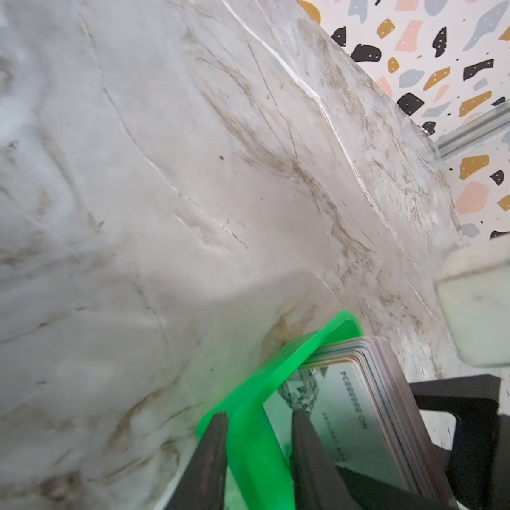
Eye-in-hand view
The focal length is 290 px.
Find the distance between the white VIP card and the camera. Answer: 4.7 inches
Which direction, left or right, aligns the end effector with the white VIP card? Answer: Right
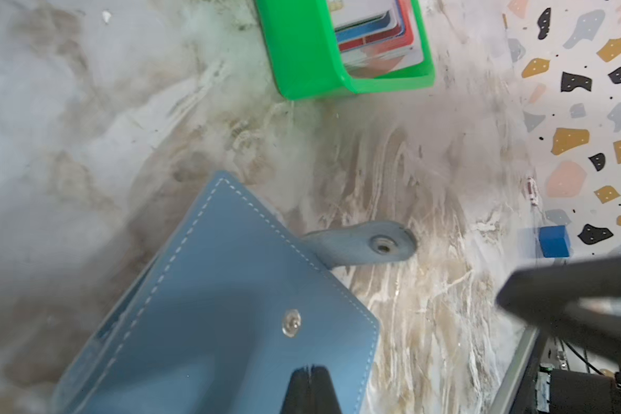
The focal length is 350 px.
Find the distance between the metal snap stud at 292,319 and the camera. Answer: 4.3 inches
